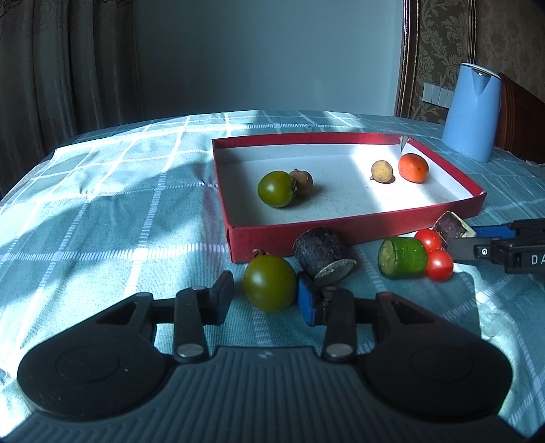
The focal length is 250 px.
Prompt: What's the 3D distance the orange at pixel (413, 168) to the teal checked tablecloth at pixel (102, 204), in centimeters? Roughly is fine. Number only.
Response: 38

Prompt: What's the 3D distance the point at (137, 112) to the blue kettle at pixel (472, 112), in centimeters? Roughly is fine. Number only.
Response: 135

Prompt: What's the 3D distance the point at (346, 59) to the green tomato at pixel (276, 189), in centimeters? Roughly is fine. Number only.
Response: 102

Prompt: What's the 3D distance the point at (260, 96) to the point at (360, 23), in centimeters? Roughly is fine. Number only.
Response: 58

Prompt: What's the 3D distance the point at (158, 271) to the point at (165, 187), in centimeters? Roughly is fine. Number only.
Response: 13

Prompt: Give me the range from the camera to the green tomato at pixel (276, 189). I need it in centimeters. Roughly is fine. Number only.
Response: 22

Prompt: The point at (137, 112) farther than the blue kettle at pixel (472, 112) by, in centimeters? Roughly is fine. Number only.
Response: 68

Prompt: Which has more distance from the camera: the teal checked tablecloth at pixel (102, 204) or the orange at pixel (413, 168)?
Response: orange

